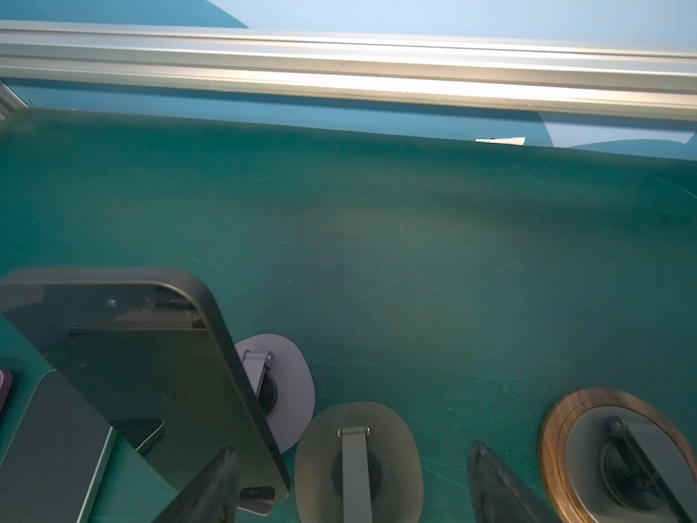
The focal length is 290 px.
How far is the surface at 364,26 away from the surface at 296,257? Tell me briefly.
7.2 in
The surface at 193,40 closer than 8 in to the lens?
no
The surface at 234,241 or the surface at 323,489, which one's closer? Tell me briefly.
The surface at 323,489.
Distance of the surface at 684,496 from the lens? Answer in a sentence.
It's roughly 5.3 in from the lens.
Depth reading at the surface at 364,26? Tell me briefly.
Around 9.9 in.
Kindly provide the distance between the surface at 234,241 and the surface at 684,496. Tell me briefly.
Looks like 12.9 in.
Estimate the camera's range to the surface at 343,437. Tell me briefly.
About 7.0 in.
